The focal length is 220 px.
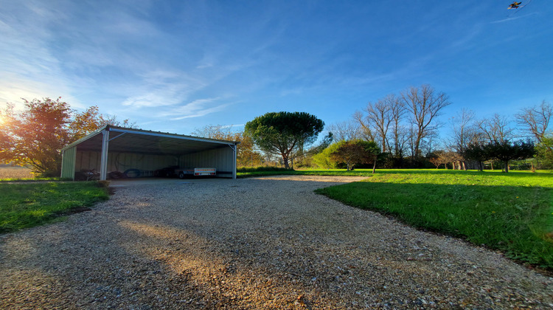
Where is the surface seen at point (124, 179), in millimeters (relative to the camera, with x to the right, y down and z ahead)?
(-11624, 1886, 16500)

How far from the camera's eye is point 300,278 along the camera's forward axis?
2.30 metres

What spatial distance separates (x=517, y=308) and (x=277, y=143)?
28.3 metres

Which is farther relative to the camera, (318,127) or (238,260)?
(318,127)

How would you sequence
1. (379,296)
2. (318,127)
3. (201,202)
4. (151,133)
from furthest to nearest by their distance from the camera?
(318,127) > (151,133) > (201,202) > (379,296)

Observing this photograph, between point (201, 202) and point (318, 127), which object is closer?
point (201, 202)

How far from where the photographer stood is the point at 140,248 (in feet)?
9.97

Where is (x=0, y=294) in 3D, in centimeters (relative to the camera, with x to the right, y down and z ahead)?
(-242, 123, 190)

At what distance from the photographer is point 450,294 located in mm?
2012

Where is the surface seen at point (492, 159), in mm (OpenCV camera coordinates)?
(20114, 447, 20156)

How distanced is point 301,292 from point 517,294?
78.4 inches

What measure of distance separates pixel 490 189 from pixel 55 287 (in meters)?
10.9

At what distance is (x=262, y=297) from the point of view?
1.97 m

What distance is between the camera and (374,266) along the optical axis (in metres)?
2.60

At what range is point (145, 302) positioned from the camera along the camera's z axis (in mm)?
1853

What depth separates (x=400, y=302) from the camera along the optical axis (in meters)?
1.91

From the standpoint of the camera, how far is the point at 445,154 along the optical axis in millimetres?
27609

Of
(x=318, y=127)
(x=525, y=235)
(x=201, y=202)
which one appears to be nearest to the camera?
(x=525, y=235)

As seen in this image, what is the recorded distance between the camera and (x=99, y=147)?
18141 mm

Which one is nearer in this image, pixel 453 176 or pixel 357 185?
pixel 357 185

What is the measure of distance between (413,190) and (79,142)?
18708 millimetres

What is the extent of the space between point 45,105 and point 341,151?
26.1 metres

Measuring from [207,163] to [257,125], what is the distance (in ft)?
44.8
